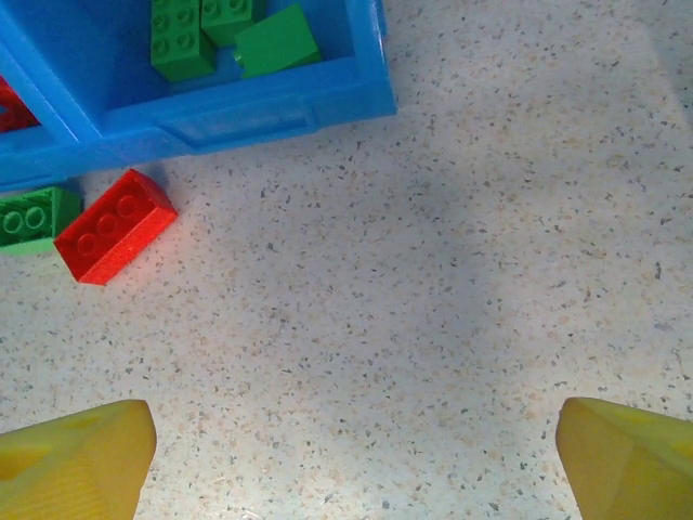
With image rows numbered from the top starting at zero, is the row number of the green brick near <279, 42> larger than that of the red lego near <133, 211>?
no
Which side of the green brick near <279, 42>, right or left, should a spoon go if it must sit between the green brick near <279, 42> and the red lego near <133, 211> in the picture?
left
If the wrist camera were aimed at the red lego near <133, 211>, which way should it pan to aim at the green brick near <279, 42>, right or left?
right
